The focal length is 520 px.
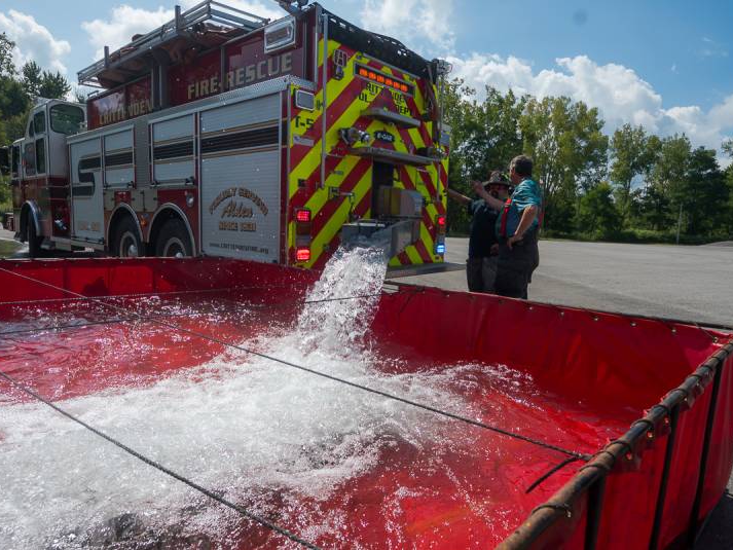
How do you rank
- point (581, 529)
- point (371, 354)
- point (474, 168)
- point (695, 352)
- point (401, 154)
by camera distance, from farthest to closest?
point (474, 168)
point (401, 154)
point (371, 354)
point (695, 352)
point (581, 529)

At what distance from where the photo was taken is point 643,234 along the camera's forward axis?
42.8 metres

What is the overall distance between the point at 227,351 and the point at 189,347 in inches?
11.8

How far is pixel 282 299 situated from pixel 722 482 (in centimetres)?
363

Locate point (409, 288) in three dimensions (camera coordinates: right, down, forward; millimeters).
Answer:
(335, 104, 4004)

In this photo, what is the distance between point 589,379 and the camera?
308 cm

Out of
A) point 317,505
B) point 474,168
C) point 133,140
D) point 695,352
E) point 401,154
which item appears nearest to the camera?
point 317,505

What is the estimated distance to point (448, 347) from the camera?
3714 mm

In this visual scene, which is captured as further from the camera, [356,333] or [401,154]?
[401,154]

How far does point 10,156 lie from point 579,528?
13.5m

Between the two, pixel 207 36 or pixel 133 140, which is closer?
pixel 207 36

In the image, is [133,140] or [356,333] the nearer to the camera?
[356,333]

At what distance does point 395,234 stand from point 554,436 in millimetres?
3098

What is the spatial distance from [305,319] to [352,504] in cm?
273

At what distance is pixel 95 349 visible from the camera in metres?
3.95

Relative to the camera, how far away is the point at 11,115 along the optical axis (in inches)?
2644

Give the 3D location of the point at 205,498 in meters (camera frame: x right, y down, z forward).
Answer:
(-0.65, 0.89, 2.07)

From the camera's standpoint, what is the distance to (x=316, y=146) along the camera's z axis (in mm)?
5372

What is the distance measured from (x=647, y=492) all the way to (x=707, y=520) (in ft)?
3.31

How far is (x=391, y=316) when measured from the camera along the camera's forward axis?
163 inches

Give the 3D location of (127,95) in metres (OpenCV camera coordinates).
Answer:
(-3.73, -2.82, 8.08)

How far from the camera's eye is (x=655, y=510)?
158 cm

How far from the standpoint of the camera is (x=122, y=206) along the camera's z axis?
25.5ft
